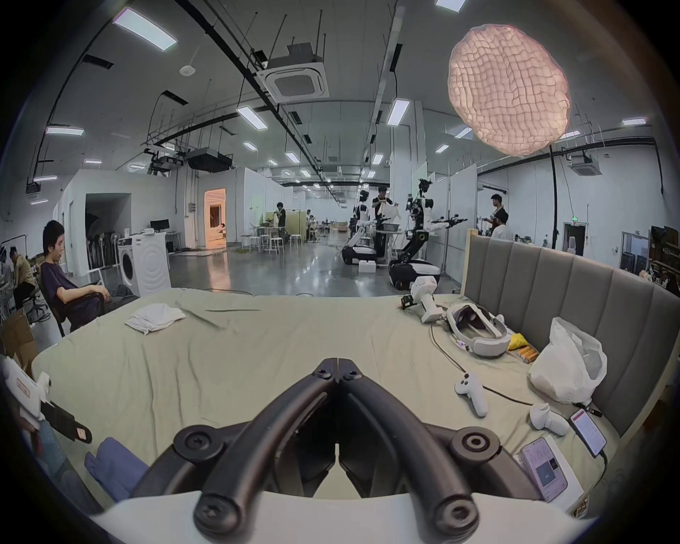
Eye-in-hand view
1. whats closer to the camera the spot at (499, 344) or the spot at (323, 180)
the spot at (499, 344)
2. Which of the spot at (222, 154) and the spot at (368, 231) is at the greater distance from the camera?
the spot at (222, 154)
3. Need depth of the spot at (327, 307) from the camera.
0.90 m
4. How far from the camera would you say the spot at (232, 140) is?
5.47 m
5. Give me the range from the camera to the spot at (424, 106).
4.51 m
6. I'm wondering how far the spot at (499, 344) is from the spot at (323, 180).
7.36 m
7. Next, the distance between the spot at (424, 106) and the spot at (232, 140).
6.57 m
